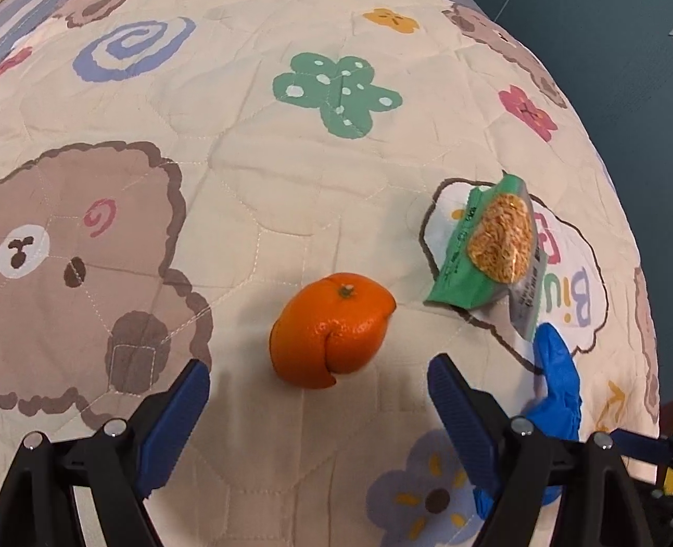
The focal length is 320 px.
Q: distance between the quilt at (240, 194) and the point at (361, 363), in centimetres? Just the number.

10.9

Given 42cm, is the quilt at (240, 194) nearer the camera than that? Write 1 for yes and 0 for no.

1

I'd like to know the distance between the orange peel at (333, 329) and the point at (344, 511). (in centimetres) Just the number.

9.5

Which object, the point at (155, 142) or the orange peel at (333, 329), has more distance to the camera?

point at (155, 142)

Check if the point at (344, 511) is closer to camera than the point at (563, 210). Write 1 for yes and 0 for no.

1

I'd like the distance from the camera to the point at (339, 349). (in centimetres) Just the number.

12.8

